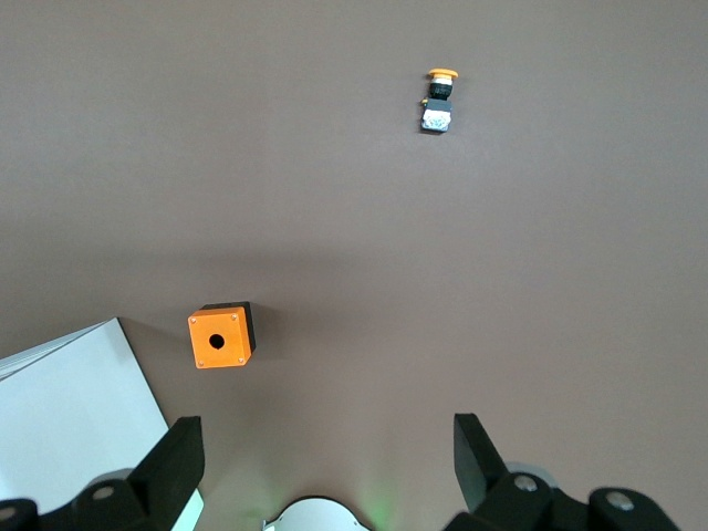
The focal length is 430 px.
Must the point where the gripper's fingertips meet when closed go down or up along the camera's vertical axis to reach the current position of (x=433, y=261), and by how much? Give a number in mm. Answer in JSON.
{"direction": "up", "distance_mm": 68}

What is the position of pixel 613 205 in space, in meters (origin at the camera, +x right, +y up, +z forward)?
(0.366, 0.089, 0.606)

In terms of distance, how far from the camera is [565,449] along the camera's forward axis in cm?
68.3

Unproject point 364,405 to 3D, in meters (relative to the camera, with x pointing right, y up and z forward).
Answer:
(0.012, -0.219, 0.678)

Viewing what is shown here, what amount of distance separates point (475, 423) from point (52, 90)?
720mm

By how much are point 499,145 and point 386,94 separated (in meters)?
0.17

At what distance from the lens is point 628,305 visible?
63.4cm

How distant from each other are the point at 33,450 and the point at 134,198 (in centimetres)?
34.4

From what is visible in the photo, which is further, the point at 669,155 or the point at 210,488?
the point at 210,488

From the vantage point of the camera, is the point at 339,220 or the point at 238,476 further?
the point at 238,476

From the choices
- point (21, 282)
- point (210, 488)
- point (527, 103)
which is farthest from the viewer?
point (210, 488)

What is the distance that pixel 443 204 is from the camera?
0.61 m

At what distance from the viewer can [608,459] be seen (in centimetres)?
68.4

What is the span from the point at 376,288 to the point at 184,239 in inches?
11.61

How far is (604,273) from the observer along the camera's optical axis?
0.63 m

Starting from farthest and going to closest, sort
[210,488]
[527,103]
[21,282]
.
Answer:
[210,488], [21,282], [527,103]

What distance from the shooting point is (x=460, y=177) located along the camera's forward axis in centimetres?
60.6

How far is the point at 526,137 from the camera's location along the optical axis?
59.2 cm

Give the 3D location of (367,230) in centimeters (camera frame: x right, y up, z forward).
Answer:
(1.6, 5.3, 62.3)

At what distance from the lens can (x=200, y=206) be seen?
62.4 centimetres

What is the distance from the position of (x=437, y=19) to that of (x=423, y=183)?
21.6cm

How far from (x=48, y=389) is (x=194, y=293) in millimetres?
219

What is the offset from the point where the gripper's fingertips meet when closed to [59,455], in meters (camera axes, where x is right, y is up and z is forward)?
(-0.321, -0.150, 0.309)

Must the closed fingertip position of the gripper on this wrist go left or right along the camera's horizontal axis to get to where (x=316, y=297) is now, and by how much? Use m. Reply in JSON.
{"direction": "left", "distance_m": 0.049}

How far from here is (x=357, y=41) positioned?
0.57 m

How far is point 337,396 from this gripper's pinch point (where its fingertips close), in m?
0.53

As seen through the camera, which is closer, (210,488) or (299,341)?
(299,341)
